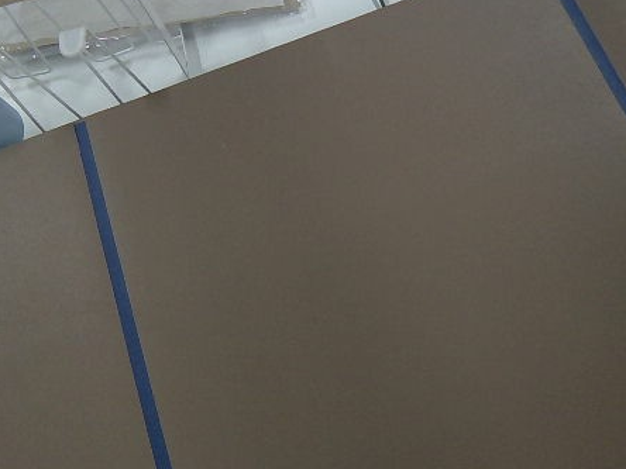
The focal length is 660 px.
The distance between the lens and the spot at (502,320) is 453 mm.
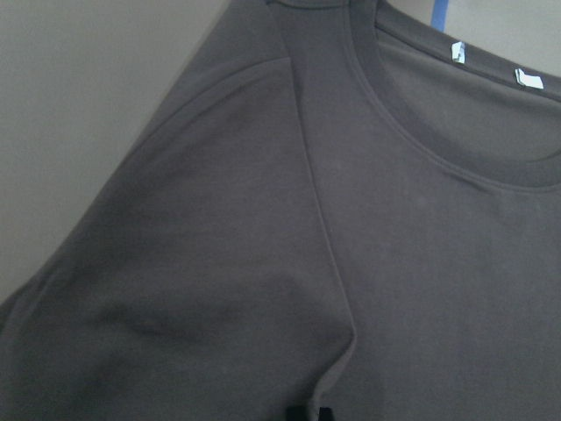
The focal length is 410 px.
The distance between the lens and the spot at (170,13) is 232 mm.
